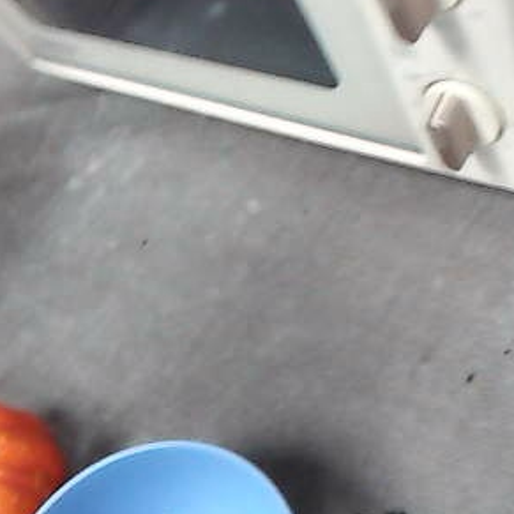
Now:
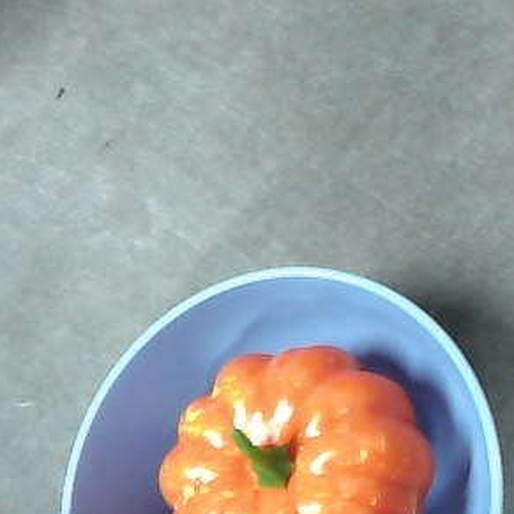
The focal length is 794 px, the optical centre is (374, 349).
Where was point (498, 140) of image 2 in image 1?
[301, 336]
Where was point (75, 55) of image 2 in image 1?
out of view
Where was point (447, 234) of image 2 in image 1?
[272, 407]
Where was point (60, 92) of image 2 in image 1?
out of view
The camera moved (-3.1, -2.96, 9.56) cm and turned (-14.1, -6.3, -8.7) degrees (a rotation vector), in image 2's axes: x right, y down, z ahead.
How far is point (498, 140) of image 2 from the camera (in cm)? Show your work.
Same point in image 1: (301, 336)
Lens distortion: small
Corrected for the turn = (301, 336) rotated by (14.1, 6.3, 8.7) degrees = (406, 132)
Shift in x = 406 - 498 = -92 px
Pixels from centre = 406 - 374 = 32 px
Depth = (focal length · move right - pixels from centre · move ahead) / shift = (794 · (-3.1) - 32 · 9.56) / (-92) = (-2461.4 - 305.92) / (-92) = -2767.32 / (-92) = 30.1 cm
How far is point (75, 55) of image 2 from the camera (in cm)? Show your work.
Same point in image 1: out of view, so can't triangulate
Estimated depth ≈ 37.6 cm
